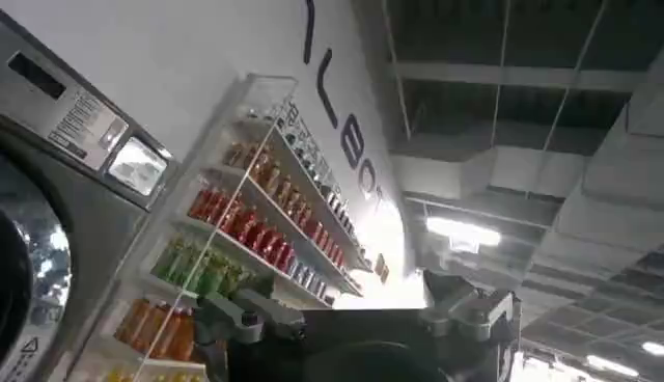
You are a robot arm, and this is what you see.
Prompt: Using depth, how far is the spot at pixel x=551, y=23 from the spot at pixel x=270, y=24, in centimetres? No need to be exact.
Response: about 292 centimetres

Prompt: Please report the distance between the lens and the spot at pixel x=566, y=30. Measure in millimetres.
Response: about 3300 millimetres

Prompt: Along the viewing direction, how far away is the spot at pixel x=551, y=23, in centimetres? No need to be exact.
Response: about 339 centimetres

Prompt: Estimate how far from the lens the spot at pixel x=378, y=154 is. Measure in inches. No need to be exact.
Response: about 176 inches

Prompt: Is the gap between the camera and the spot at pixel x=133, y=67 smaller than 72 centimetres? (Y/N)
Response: N

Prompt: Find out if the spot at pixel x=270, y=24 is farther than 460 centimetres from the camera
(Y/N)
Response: N

